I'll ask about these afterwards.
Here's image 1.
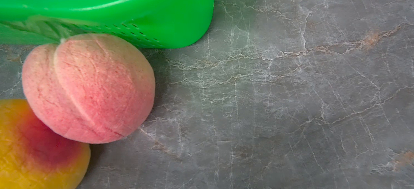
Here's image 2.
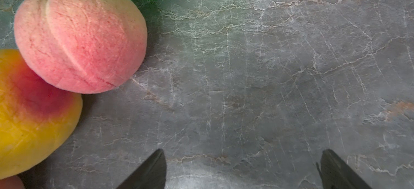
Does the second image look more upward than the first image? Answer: no
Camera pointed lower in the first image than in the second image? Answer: no
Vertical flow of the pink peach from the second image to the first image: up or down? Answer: down
